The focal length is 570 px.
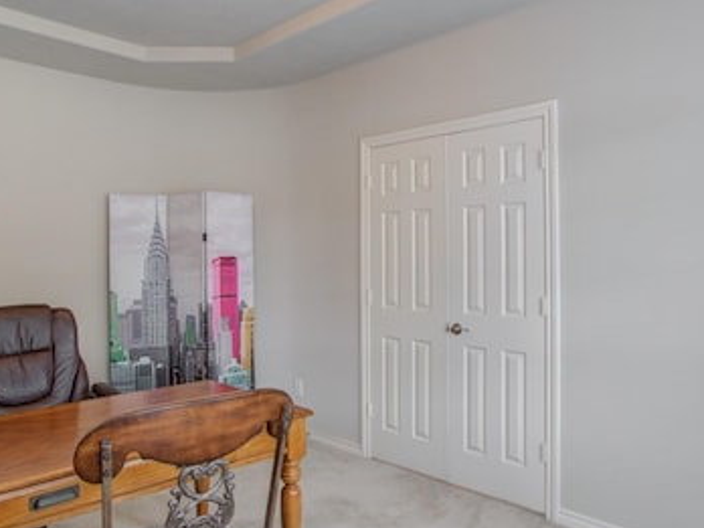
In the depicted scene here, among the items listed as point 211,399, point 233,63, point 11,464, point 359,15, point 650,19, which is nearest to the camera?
point 211,399

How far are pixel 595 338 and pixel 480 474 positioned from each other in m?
1.03

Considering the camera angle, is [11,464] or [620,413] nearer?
[11,464]

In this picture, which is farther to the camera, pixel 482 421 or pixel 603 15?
pixel 482 421

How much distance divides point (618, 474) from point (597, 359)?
532mm

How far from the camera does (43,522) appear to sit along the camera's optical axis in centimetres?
158

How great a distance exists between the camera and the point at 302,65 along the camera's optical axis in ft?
12.8

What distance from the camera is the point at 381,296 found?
374cm

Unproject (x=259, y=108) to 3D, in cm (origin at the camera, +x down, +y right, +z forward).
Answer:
(-121, -70, 450)

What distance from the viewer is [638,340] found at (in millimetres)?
2549

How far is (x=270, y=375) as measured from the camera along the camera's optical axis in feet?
14.6

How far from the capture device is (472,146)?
3.17m

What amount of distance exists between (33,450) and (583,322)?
2298 mm

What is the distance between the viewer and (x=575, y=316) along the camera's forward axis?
2.75 meters

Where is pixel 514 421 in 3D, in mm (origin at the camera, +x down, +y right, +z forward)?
(832, 868, 3001)

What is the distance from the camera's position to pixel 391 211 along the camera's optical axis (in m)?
3.66

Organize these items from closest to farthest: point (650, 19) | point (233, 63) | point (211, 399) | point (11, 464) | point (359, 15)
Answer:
point (211, 399), point (11, 464), point (650, 19), point (359, 15), point (233, 63)

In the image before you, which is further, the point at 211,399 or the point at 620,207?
the point at 620,207

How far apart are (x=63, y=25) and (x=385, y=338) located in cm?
268

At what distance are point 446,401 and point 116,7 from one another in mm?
2859

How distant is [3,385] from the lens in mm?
2778

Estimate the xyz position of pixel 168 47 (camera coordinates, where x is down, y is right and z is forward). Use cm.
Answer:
(-140, -117, 376)

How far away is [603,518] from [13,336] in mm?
2975
